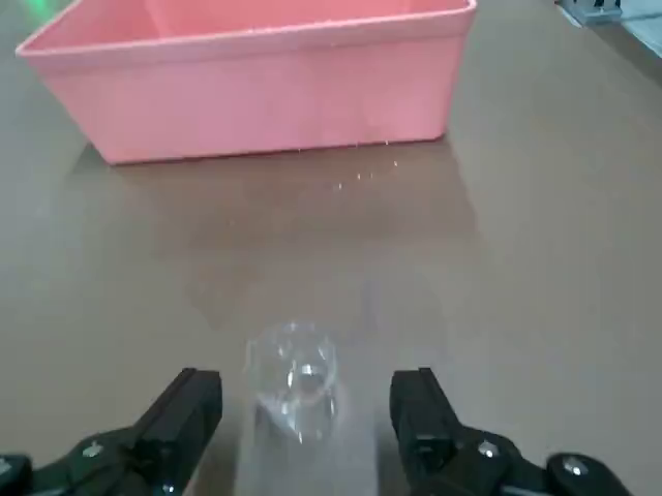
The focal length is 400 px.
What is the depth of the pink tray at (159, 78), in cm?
29.3
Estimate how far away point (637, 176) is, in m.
0.29
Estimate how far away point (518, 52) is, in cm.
42.9
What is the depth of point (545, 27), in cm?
46.4
